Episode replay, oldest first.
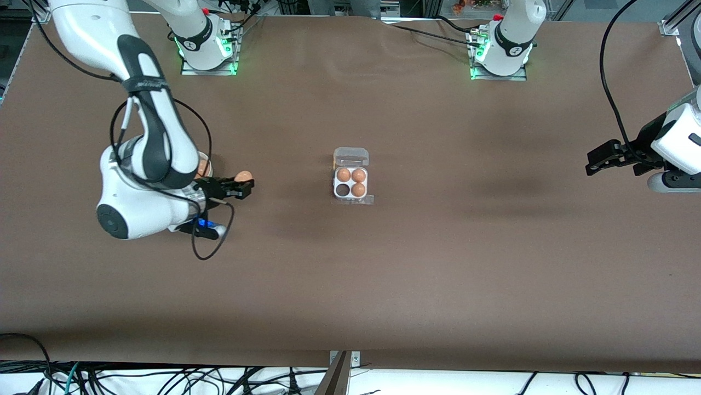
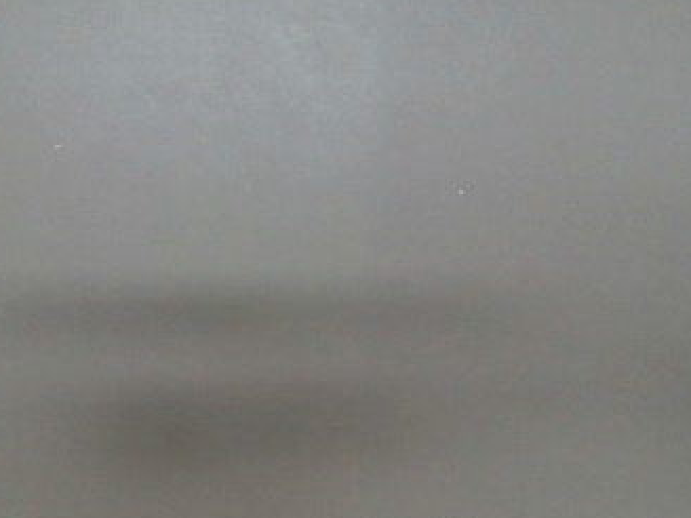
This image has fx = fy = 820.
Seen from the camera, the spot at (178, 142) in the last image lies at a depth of 54.3 centimeters.
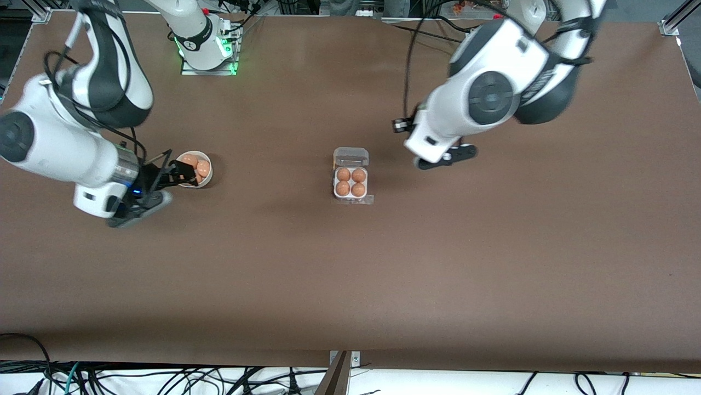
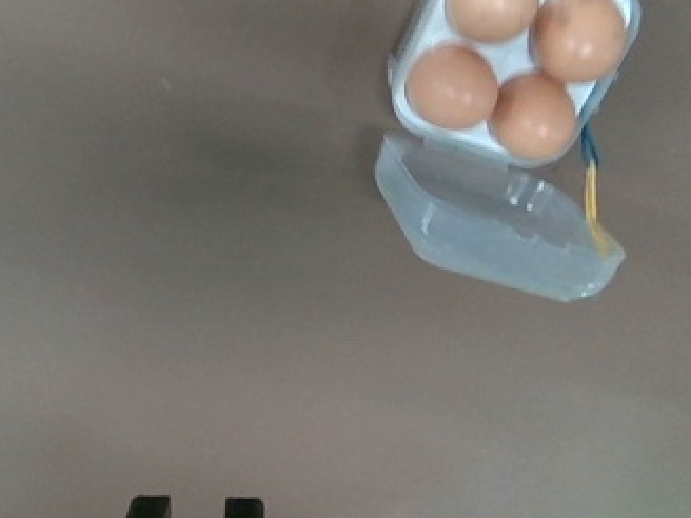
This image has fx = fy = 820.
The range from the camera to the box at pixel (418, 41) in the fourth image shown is 40.6 centimeters.
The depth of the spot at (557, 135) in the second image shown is 57.5 centimeters.
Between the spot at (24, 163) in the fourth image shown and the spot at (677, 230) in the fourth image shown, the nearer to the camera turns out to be the spot at (24, 163) in the fourth image shown.
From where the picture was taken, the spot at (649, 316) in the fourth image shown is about 56.3 centimeters away.
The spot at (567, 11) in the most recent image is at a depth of 39.0 centimeters.
